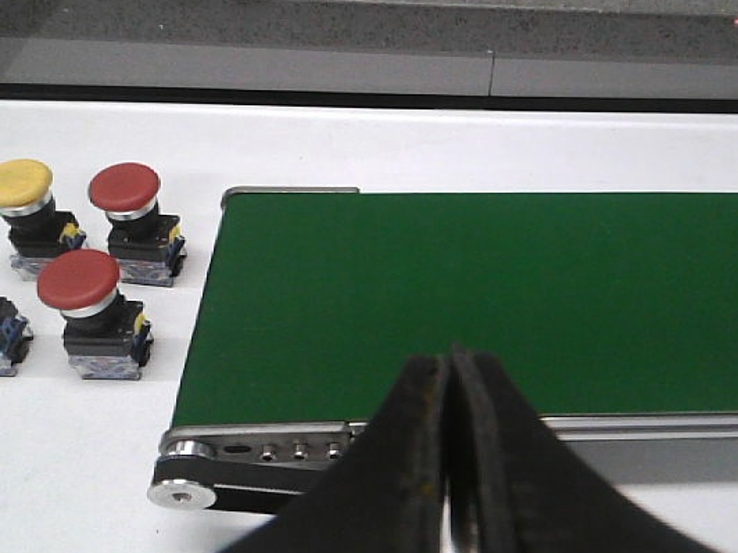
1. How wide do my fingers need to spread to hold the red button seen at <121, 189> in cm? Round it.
4 cm
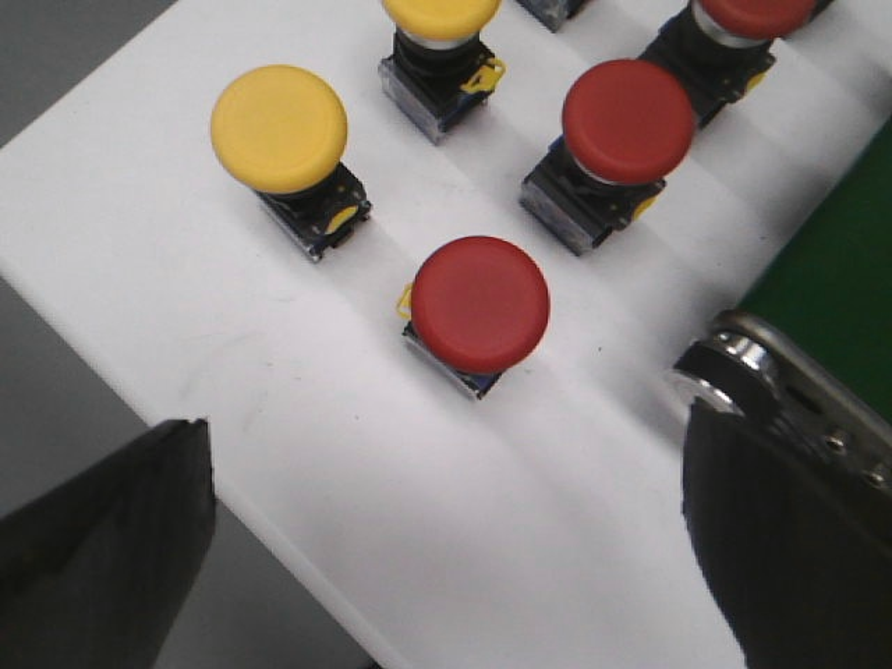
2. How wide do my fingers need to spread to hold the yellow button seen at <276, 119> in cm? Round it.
4 cm
